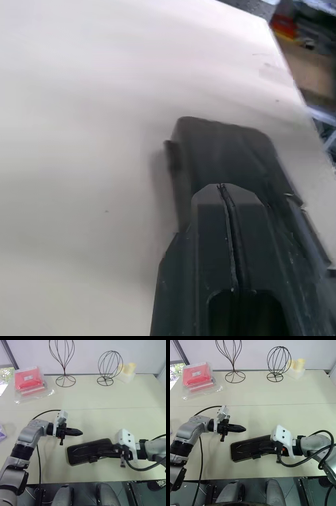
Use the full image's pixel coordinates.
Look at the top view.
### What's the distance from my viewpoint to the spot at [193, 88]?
12.5 inches.

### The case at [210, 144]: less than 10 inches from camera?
Yes.

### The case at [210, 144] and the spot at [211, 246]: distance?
5.9 inches.

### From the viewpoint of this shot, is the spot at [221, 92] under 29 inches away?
Yes.

